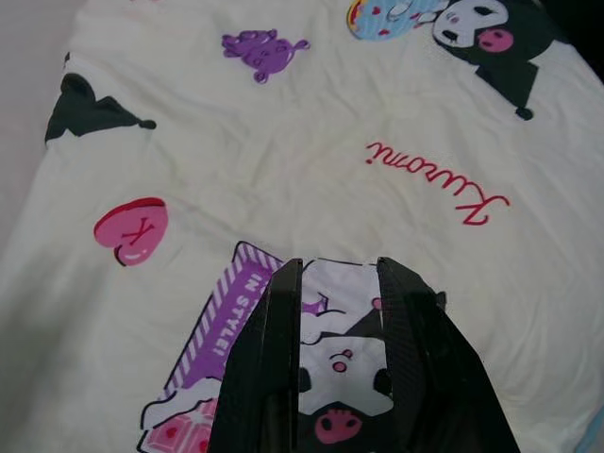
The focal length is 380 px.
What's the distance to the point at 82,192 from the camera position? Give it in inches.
15.4 in
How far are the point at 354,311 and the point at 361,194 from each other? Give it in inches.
4.7 in
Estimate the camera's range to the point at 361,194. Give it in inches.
15.0 in
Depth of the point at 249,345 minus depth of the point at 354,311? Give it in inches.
-9.6 in
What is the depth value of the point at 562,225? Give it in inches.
14.0 in
